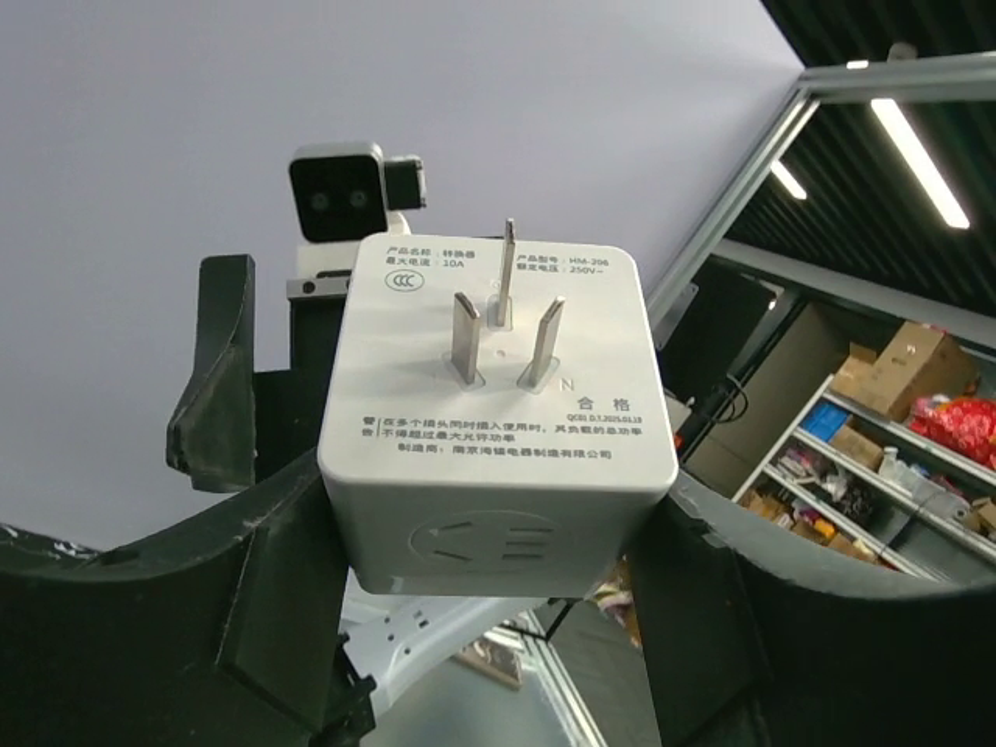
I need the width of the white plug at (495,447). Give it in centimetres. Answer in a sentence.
In reality, the white plug at (495,447) is 5.9 centimetres wide.
